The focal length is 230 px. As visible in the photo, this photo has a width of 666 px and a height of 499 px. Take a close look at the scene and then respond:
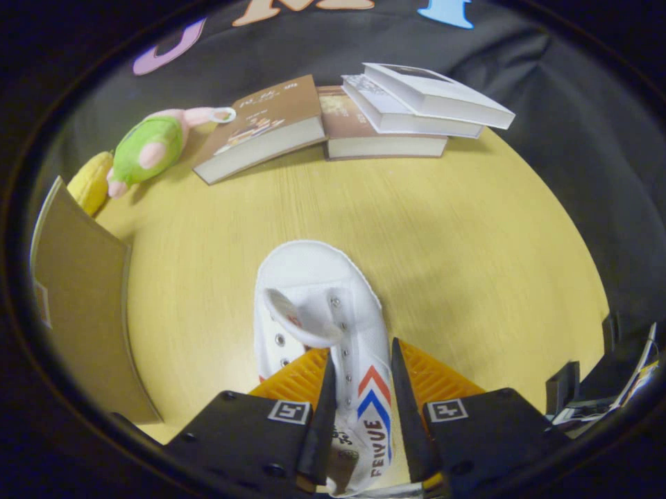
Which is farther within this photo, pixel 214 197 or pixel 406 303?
pixel 214 197

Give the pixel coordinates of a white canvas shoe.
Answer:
[318, 312]

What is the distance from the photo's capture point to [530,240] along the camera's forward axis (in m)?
0.21

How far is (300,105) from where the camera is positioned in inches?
9.03

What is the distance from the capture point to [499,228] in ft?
0.72

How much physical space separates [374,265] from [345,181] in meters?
0.12

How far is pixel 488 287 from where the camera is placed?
189mm

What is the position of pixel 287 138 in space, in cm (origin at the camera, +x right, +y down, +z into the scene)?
(-5.5, -14.1, 22.2)

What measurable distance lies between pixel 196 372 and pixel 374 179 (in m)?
0.31

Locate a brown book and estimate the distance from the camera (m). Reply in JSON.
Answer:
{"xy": [263, 128], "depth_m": 0.219}

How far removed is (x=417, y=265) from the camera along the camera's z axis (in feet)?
0.67

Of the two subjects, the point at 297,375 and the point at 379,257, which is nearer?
the point at 297,375

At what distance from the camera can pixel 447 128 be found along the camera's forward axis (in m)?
0.22

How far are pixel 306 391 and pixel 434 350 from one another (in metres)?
0.13

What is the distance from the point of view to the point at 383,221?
8.83 inches

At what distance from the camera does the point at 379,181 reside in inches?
9.77

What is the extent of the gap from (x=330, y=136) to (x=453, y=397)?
28.7 cm

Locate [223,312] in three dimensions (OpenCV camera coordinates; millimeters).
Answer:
(-104, 64, 187)

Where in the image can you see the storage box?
(82, 312)

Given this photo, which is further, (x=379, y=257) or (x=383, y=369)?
(x=379, y=257)
